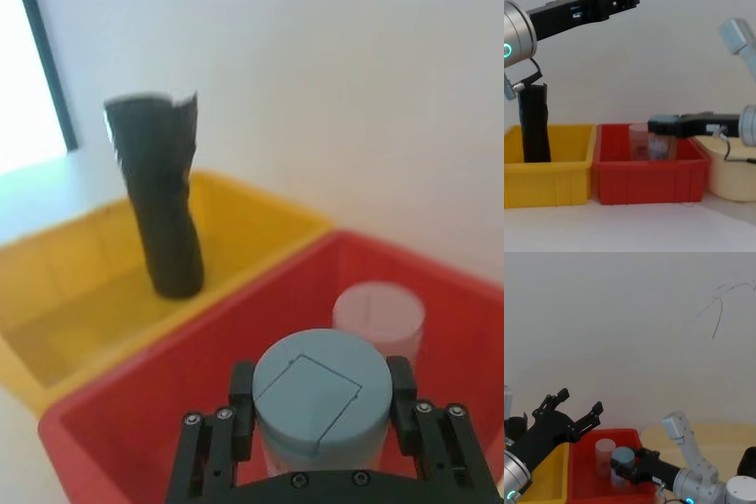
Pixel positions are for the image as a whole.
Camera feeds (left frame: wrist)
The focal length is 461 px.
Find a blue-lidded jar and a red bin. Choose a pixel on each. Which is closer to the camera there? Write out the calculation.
Blue-lidded jar: at (318, 397), depth ≈ 15.0 cm
Red bin: at (137, 395), depth ≈ 24.8 cm
Comparison: 15.0 < 24.8
Answer: blue-lidded jar
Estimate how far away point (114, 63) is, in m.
0.588
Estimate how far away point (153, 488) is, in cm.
25.3
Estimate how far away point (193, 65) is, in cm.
48.7
